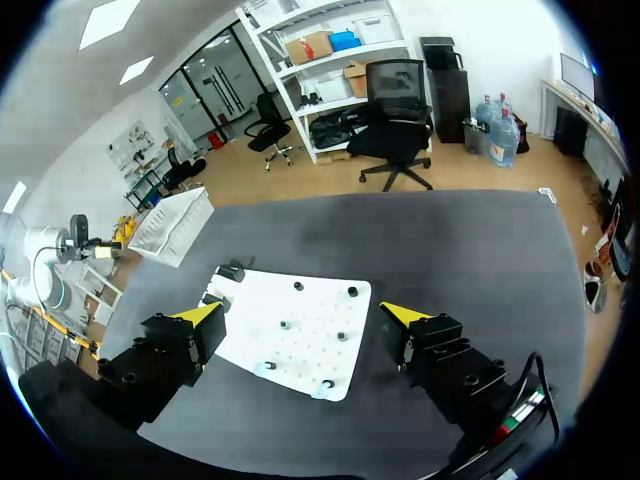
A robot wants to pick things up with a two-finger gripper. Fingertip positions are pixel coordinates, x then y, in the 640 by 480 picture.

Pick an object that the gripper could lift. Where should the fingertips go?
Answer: [[228, 285], [237, 265]]

